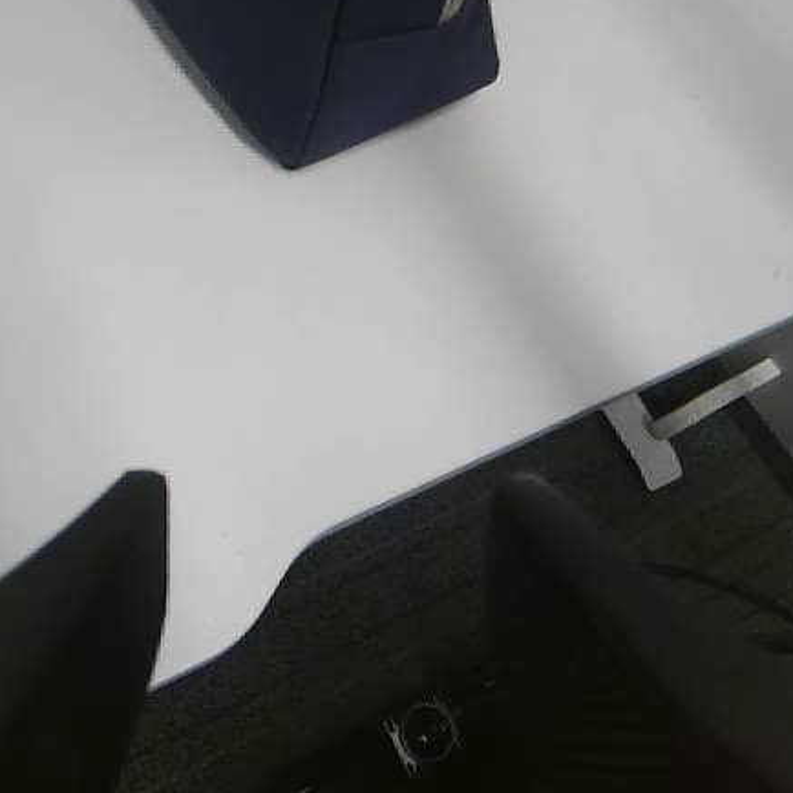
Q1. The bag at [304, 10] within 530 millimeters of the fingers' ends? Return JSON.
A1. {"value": true}

